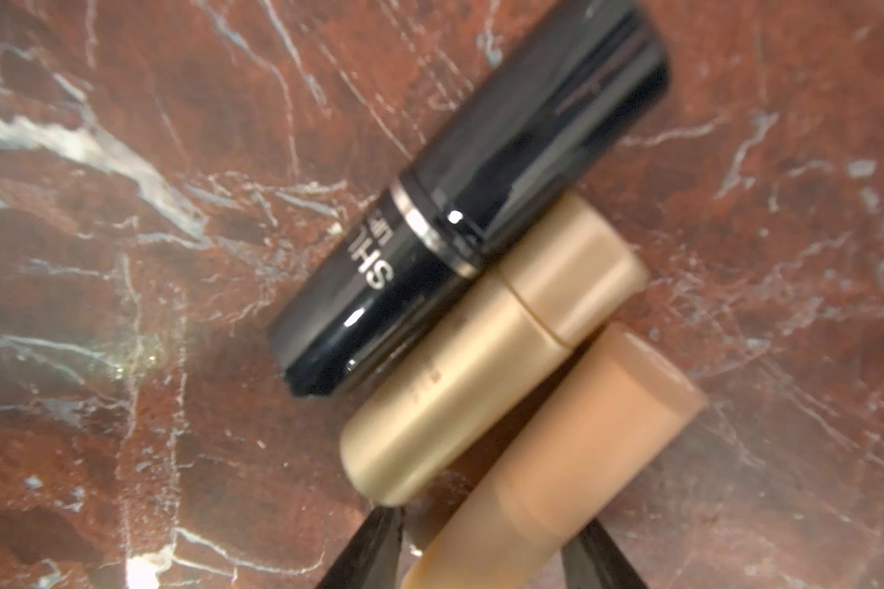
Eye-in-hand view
Looking at the image, the black lipstick at [471, 189] is positioned relative to the peach lipstick at [551, 475] in this vertical direction: up.
The correct sideways move for the gripper to avoid the peach lipstick at [551, 475] is to the left.
the on-screen vertical direction for getting the peach lipstick at [551, 475] to the gold lipstick at [489, 351] is up
